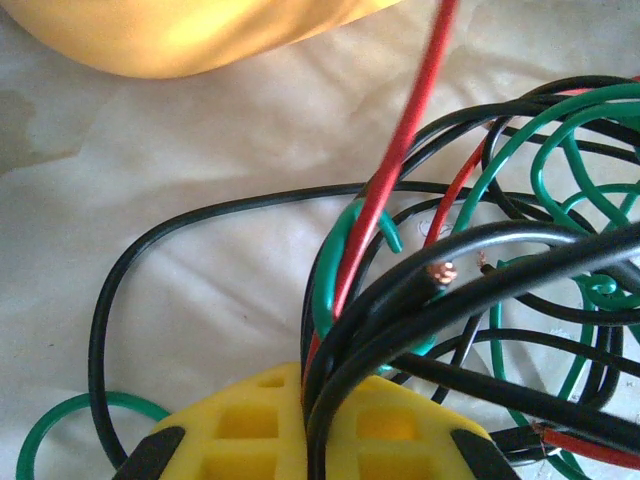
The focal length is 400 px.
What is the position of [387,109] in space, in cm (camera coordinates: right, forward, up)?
(2.5, 13.1, 4.5)

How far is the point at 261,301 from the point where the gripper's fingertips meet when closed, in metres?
0.027

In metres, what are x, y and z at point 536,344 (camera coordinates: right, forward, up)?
(0.071, 0.124, -0.032)

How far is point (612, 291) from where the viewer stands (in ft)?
0.327

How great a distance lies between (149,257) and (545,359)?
12.3cm

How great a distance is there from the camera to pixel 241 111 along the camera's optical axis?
0.119 m

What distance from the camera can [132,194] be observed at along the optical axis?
10.6 cm

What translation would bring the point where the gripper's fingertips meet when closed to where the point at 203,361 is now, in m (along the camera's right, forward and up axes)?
(-0.029, 0.007, 0.004)

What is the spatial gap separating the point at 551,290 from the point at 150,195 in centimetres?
12.9

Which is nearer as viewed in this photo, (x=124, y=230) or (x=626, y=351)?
(x=124, y=230)

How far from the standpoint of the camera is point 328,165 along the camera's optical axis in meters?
0.121

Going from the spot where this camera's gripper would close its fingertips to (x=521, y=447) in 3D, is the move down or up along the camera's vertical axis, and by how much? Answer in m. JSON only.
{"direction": "down", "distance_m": 0.022}

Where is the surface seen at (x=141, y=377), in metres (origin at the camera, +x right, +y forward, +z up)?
(-0.042, 0.096, -0.033)

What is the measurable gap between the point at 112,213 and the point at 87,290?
0.068 ft

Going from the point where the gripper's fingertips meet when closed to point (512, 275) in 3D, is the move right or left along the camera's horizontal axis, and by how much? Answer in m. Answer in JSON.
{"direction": "right", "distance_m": 0.023}

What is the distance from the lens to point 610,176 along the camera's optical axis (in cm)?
14.7

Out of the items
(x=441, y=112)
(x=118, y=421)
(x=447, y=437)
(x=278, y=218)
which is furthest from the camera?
(x=441, y=112)

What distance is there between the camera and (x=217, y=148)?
0.375 ft

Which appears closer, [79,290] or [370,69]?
[79,290]

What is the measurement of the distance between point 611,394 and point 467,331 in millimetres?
45

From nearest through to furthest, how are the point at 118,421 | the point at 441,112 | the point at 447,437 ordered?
the point at 447,437 < the point at 118,421 < the point at 441,112

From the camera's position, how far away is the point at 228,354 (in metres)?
0.102

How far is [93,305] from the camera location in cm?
9.7

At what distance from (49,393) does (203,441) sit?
5.4cm

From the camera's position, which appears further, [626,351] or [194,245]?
[626,351]

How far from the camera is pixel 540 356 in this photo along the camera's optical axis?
123 mm

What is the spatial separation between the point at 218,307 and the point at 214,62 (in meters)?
0.068
